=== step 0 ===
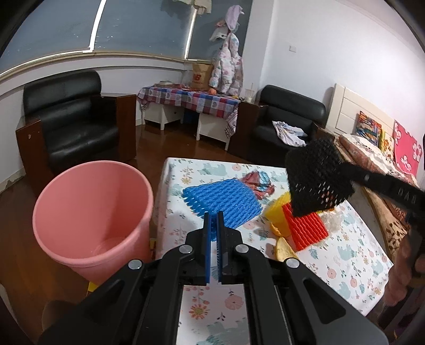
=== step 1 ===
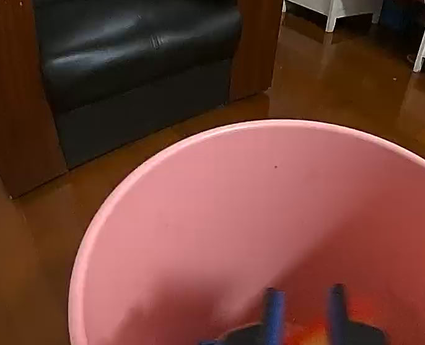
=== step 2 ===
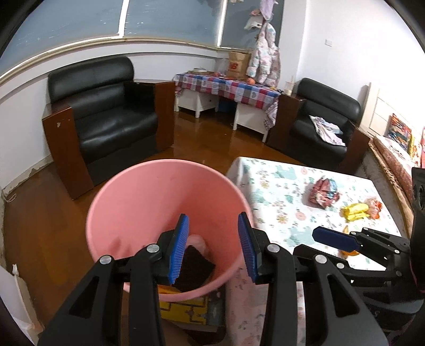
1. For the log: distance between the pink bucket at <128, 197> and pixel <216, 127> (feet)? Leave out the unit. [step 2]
5
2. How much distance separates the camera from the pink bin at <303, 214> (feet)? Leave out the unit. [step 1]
1
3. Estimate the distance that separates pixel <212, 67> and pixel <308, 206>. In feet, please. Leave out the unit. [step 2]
8
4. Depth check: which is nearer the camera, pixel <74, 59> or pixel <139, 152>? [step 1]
pixel <74, 59>
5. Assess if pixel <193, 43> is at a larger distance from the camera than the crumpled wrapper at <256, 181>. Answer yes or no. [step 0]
yes
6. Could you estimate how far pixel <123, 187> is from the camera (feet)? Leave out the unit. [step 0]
1
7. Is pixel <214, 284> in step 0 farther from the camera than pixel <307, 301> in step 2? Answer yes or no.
yes
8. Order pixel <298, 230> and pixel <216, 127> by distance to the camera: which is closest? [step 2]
pixel <298, 230>
